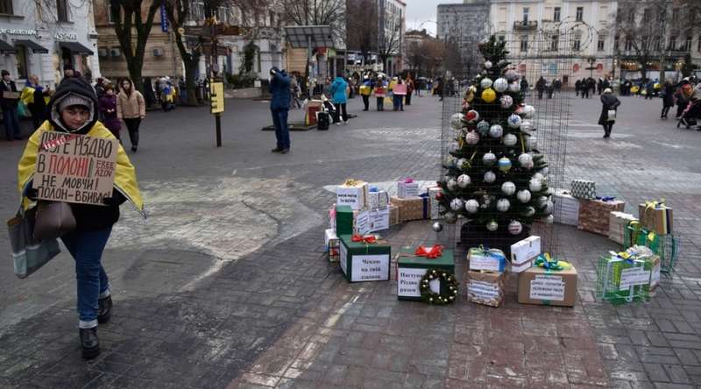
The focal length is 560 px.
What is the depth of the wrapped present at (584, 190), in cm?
675.8
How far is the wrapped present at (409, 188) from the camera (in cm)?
727.7
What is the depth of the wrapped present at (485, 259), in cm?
476.2
